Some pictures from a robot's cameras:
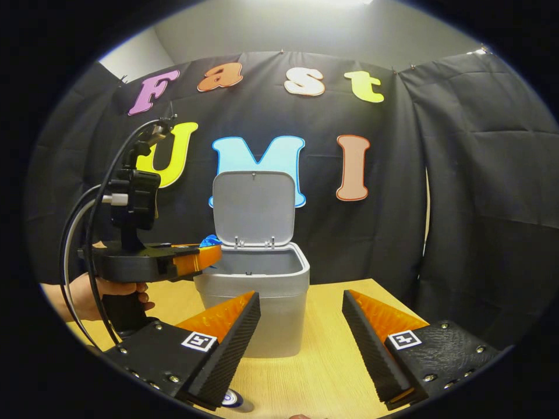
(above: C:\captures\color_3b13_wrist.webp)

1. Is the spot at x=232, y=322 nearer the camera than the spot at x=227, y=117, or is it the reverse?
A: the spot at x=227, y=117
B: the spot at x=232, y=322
B: the spot at x=232, y=322
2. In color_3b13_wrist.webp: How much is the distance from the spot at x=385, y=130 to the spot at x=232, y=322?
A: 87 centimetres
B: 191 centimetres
A: 87 centimetres
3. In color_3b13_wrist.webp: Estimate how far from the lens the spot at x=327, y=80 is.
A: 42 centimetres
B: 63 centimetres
B: 63 centimetres
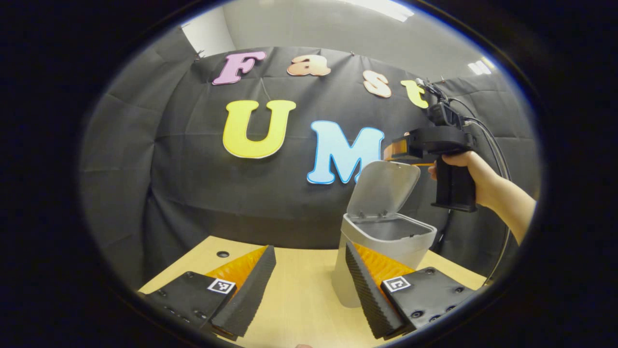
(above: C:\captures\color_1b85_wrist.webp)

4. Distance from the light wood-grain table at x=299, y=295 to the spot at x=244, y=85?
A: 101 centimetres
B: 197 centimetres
A: 101 centimetres
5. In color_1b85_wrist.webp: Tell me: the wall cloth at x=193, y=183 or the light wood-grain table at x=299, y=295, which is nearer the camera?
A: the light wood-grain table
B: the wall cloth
A: the light wood-grain table
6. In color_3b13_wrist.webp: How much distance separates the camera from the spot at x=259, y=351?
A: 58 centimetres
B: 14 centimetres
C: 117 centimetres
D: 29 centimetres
D: 29 centimetres
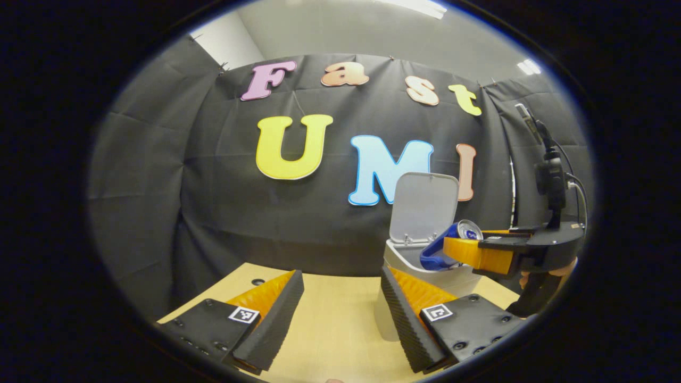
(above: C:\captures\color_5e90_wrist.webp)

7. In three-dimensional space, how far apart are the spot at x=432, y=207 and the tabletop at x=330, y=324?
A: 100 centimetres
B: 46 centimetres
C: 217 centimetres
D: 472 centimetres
B: 46 centimetres
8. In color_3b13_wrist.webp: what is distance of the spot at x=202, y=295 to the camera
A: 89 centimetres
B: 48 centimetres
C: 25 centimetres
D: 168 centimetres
C: 25 centimetres
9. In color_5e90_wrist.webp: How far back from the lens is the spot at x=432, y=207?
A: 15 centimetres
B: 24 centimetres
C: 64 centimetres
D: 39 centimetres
D: 39 centimetres
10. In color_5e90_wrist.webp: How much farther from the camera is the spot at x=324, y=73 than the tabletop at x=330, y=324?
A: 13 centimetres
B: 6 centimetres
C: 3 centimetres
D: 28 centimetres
D: 28 centimetres
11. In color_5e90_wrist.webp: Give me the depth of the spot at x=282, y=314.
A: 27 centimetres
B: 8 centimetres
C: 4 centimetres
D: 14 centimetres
B: 8 centimetres
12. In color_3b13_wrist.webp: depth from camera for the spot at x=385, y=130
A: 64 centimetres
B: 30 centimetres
A: 64 centimetres
